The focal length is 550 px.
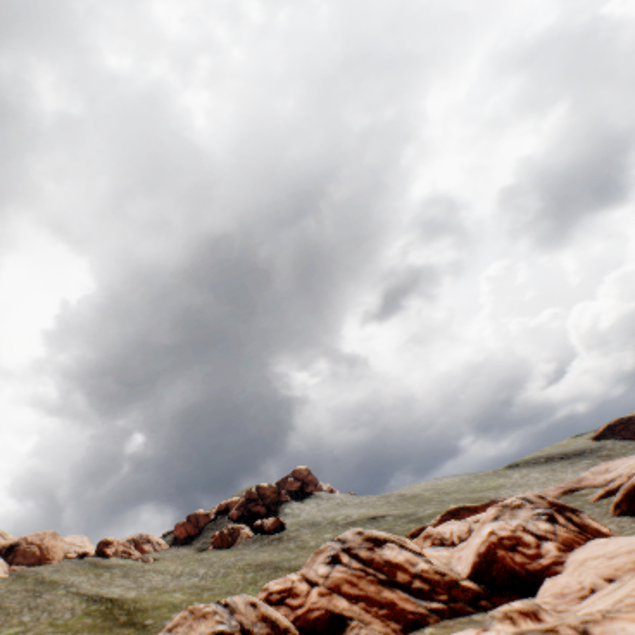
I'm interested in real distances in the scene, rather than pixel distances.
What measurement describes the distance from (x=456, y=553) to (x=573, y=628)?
24.3 meters

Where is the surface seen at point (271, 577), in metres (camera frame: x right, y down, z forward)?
(-5.67, 30.54, 61.32)

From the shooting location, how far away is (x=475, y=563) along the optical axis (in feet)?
142

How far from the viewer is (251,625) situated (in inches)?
1273

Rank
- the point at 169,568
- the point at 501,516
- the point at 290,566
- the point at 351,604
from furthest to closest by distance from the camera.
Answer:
1. the point at 169,568
2. the point at 290,566
3. the point at 501,516
4. the point at 351,604

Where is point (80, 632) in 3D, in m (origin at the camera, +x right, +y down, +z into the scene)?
(-23.11, 30.81, 47.57)

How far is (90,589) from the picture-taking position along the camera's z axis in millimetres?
61306

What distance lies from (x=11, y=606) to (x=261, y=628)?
42.0 m

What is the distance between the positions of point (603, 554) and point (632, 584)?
1023 cm

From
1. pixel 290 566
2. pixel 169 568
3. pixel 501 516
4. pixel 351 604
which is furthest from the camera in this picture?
pixel 169 568

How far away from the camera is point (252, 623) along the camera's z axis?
107 ft

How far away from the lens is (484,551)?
43043mm

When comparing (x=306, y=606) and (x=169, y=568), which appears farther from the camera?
(x=169, y=568)

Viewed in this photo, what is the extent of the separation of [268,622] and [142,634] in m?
20.0

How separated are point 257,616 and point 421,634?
11579 mm

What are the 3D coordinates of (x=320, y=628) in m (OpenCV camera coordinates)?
(-0.05, 22.05, 37.16)

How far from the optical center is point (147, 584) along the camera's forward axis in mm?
63649

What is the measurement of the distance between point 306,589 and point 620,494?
35533mm

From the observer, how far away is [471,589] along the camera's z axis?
41.0 meters

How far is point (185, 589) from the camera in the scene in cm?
5969

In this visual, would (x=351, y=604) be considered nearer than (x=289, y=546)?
Yes

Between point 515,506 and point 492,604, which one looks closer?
point 492,604

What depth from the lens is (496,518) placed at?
49823mm
